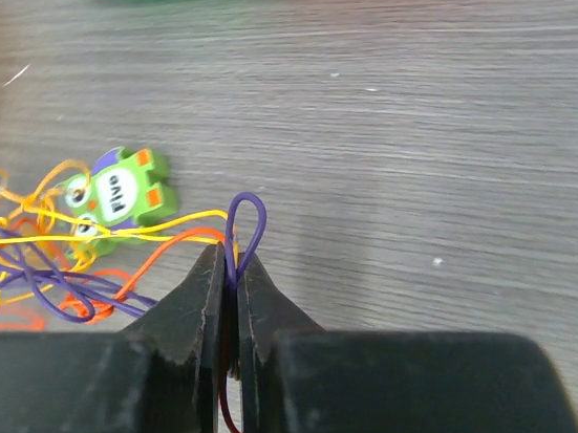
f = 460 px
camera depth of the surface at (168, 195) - 0.245 m
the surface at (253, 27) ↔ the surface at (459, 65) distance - 0.115 m
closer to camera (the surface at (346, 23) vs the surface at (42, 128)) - the surface at (346, 23)
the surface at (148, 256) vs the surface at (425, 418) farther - the surface at (148, 256)
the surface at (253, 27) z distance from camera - 0.262 m
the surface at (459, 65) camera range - 0.226 m
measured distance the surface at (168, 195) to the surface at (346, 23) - 0.134 m
